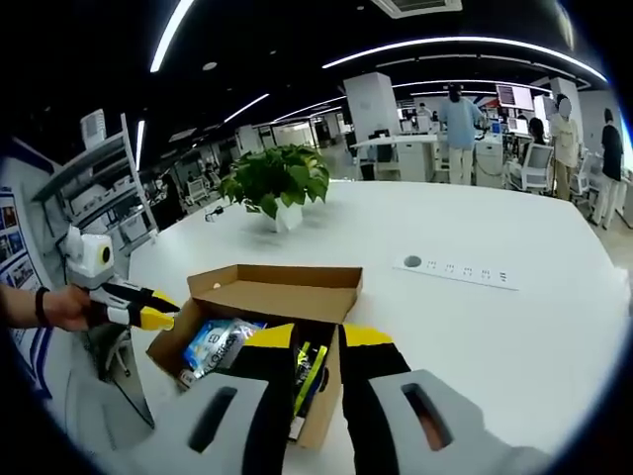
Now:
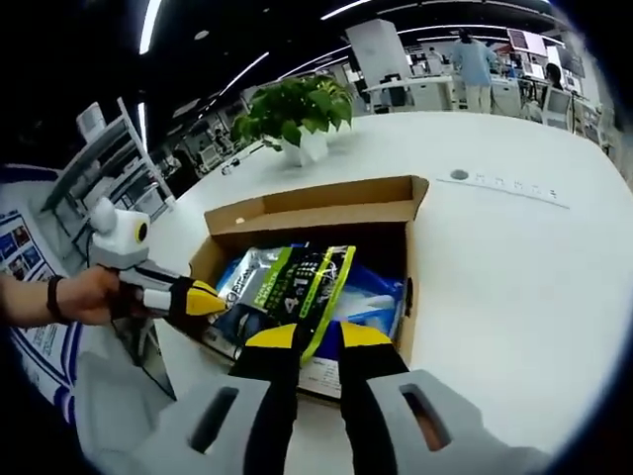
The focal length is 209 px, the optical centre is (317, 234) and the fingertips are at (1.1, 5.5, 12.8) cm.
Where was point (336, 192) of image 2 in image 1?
[299, 275]
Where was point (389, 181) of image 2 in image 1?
[344, 271]
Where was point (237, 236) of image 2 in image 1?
[212, 304]
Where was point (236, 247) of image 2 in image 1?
[211, 309]
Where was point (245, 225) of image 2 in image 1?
[220, 291]
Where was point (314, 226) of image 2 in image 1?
[271, 313]
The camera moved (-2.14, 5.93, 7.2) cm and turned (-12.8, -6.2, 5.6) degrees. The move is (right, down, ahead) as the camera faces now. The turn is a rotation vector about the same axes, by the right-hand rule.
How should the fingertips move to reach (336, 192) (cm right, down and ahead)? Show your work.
In image 1: (299, 275)
Lens distortion: small
With the camera's turn undone = (299, 275) rotated by (12.8, 6.2, -5.6) degrees = (324, 228)
Disparity in y = 228 - 192 = 36 px
Pixels from centre = 228 - 234 = -6 px
Depth = (focal length * move down - pixels from centre * move ahead) / disparity = (209 * 5.93 - (-6) * 7.2) / 36 = (1239.37 - (-43.2)) / 36 = 1282.57 / 36 = 35.6 cm
Right of the camera ~ 3.4 cm
Down from the camera ~ -7.3 cm
From the fingertips = (right, down, depth) - fingertips = (3.4, -7.3, 35.6) - (1.1, 5.5, 12.8) = (2.3, -12.8, 22.8) cm
Between the fingers? no
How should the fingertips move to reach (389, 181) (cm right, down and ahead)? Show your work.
In image 1: (344, 271)
Lens distortion: too large to triangulate
Depth by eye ~ 30.5 cm
Right of the camera ~ 11.2 cm
Down from the camera ~ -8.3 cm
From the fingertips = (right, down, depth) - fingertips = (11.2, -8.3, 30.5) - (1.1, 5.5, 12.8) = (10.1, -13.8, 17.7) cm
Between the fingers? no
